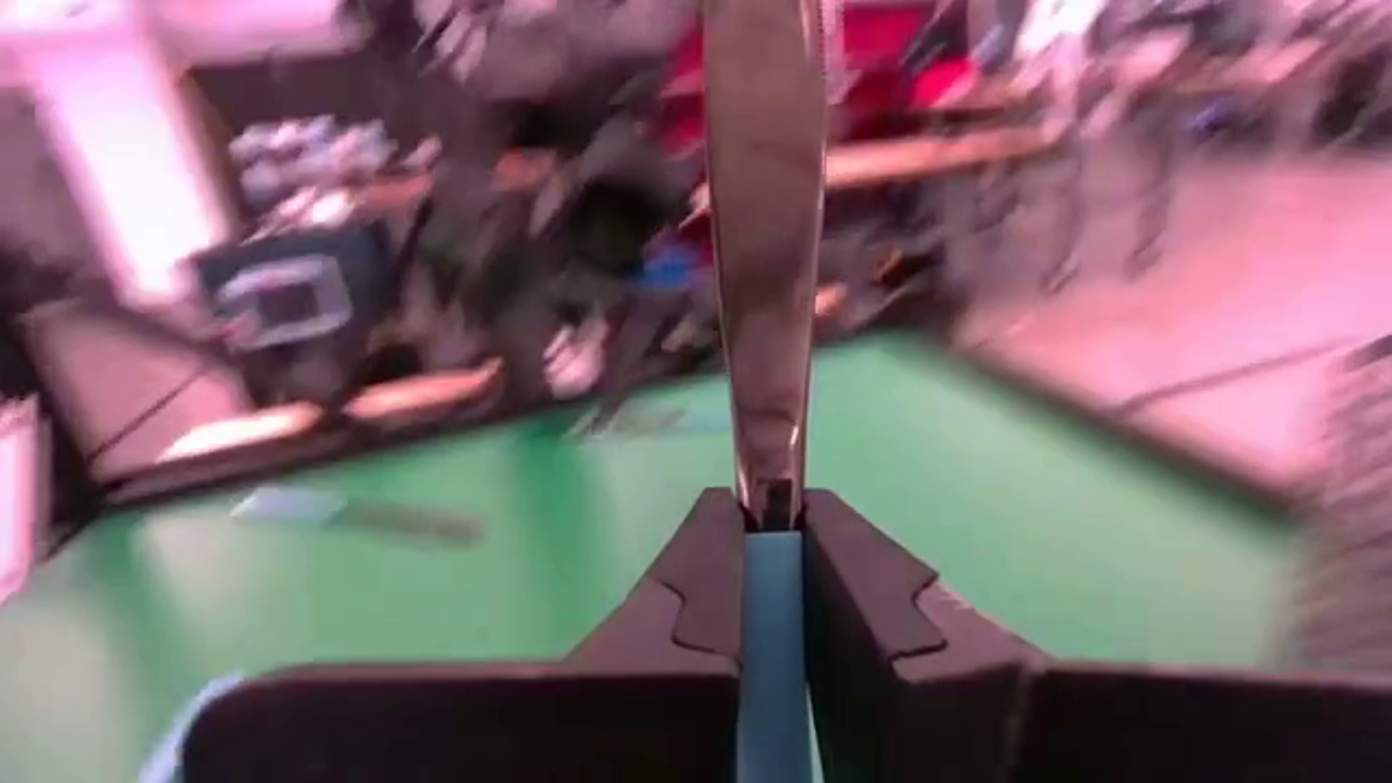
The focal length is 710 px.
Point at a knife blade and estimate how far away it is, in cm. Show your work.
Position in the image: (766, 51)
Endpoints: (717, 266), (815, 263)
Size in pixels = sqrt((815 - 717)**2 + (266 - 263)**2) = 98 px
Real size ~ 1.2 cm
Distance from the camera = focal length * real size / size in pixels = 710 * 1.2 / 98 = 8.7 cm
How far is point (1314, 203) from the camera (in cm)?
404.0
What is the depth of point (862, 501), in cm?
44.1
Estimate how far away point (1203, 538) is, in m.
0.36
